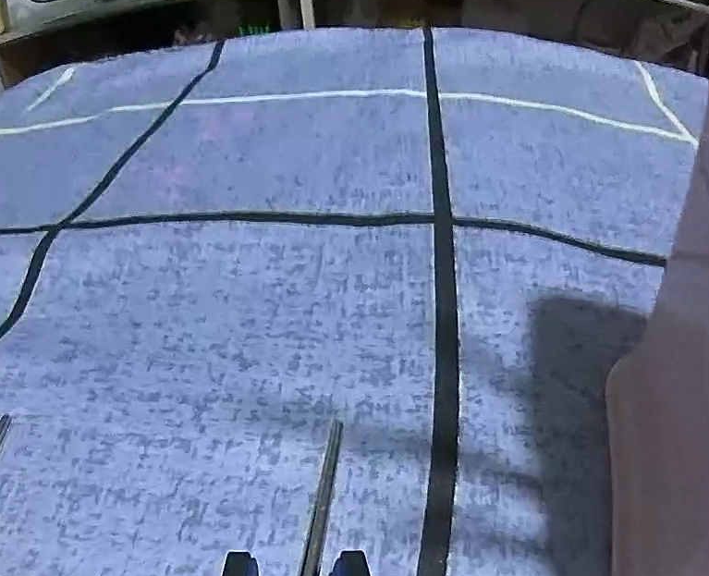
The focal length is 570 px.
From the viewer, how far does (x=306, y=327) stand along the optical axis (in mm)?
177

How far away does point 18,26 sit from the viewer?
1.075 metres

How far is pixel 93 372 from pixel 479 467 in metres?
0.120

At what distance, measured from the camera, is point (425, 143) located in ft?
0.885

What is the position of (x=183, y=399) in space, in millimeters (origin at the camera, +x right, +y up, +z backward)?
(-49, -31, -156)

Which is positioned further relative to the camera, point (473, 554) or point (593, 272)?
point (593, 272)

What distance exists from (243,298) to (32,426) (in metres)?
0.081

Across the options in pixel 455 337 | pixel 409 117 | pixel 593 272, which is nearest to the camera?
pixel 455 337

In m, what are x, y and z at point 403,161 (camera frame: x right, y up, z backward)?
(0.023, 0.058, -0.256)

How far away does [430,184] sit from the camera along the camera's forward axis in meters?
0.237

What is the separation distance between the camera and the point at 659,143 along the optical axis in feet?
0.978

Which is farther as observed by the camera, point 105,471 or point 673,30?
point 673,30

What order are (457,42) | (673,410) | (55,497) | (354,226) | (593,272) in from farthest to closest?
1. (457,42)
2. (354,226)
3. (593,272)
4. (55,497)
5. (673,410)

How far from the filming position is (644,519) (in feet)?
0.364

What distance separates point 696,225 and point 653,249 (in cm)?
10.7

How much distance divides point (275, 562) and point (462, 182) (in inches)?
6.84

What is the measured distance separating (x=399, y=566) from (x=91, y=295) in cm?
14.9

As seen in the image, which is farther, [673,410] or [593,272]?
[593,272]

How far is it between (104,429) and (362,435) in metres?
0.074

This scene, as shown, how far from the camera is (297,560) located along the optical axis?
0.384ft

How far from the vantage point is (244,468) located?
0.137m

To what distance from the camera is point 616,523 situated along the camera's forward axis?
12.1 centimetres

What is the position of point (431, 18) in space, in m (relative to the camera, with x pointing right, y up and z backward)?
(0.203, 0.686, -1.313)
